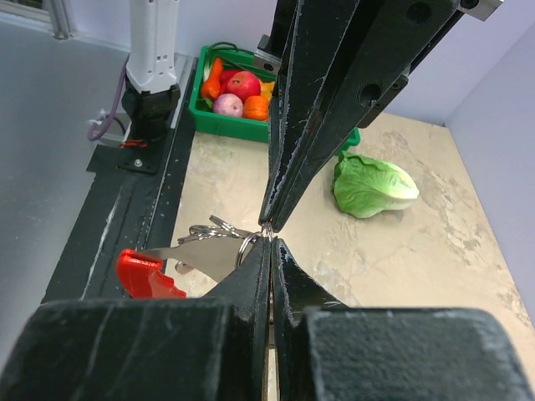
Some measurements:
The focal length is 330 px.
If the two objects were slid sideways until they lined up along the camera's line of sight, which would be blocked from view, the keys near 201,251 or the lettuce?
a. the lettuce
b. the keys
a. the lettuce
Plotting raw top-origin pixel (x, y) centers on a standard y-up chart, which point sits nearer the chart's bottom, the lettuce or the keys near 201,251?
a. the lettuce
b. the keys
a. the lettuce
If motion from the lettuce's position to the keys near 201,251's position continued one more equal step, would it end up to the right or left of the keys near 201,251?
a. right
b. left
b. left
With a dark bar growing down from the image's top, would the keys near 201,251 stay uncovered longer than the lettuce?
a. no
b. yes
b. yes
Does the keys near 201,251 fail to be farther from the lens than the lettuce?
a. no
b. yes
b. yes
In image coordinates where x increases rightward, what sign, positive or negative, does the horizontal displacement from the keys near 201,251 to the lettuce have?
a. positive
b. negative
a. positive
